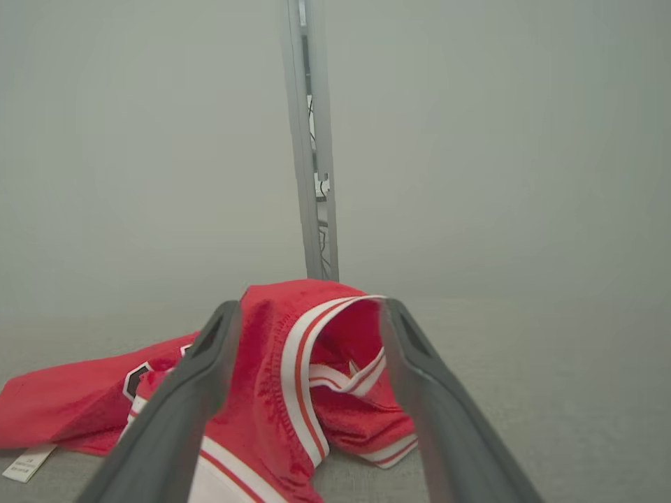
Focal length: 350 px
1. Tell me if point [419, 348] is farther away than point [290, 98].
No
2. Which of these two is further from the camera: point [172, 411], point [163, 153]?
point [163, 153]
3. Which is closer: point [407, 447], point [345, 21]?
point [407, 447]
